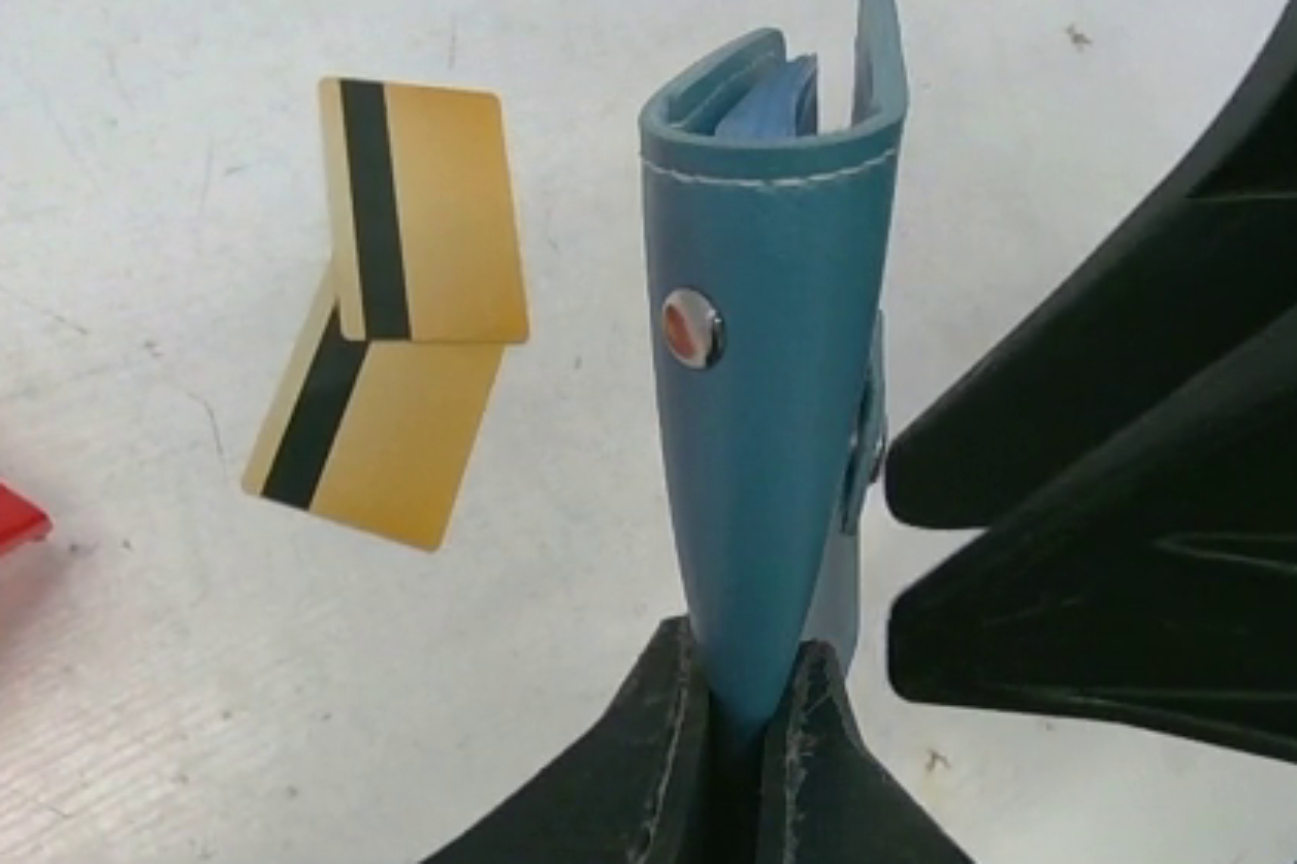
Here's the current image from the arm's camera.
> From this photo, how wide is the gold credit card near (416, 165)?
2.1 inches
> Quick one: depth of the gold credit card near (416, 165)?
14.4 inches
